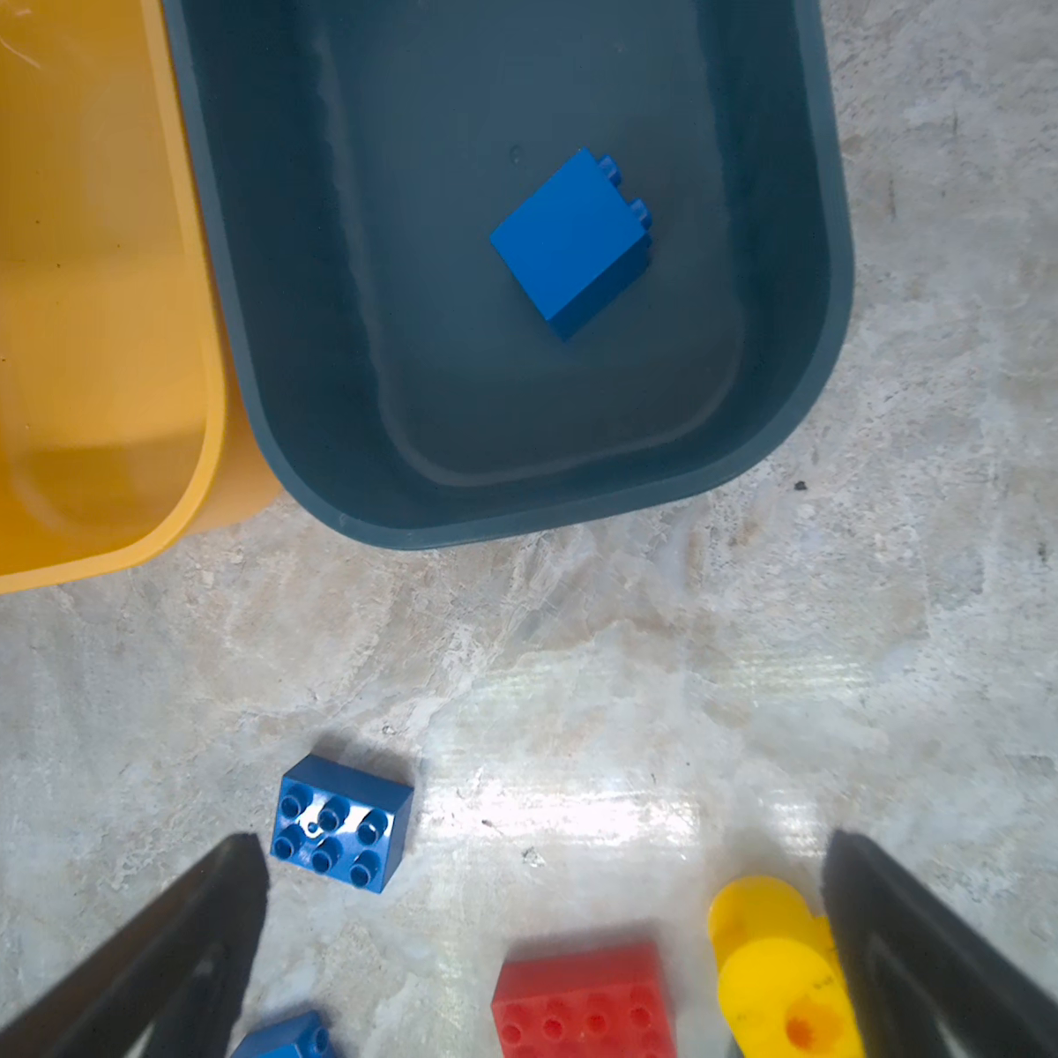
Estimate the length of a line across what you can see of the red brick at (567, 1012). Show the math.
Real size ≈ 6.2 cm
Edge pixels: (496, 1024), (664, 997)
Size in the image = √((664 - 496)² + (1024 - 997)²) = 170 px
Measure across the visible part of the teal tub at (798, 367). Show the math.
Real size ≈ 16.4 cm
Edge pixels: (218, 286), (846, 195)
Size in the image = √((846 - 218)² + (286 - 195)²) = 635 px
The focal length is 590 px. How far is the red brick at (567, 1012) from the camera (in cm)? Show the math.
Distance = focal length × real size / size in the image = 590 × 6.2 / 170 = 21.5 cm
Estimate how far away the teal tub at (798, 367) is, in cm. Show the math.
Distance = focal length × real size / size in the image = 590 × 16.4 / 635 = 15.2 cm
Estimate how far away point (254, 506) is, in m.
0.222
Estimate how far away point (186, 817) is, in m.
0.261
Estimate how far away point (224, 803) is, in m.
0.257
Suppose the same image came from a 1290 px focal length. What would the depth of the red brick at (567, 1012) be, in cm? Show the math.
Distance = focal length × real size / size in the image = 1290 × 6.2 / 170 = 47.0 cm
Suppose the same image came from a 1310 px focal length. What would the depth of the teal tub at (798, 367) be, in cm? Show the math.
Distance = focal length × real size / size in the image = 1310 × 16.4 / 635 = 33.8 cm
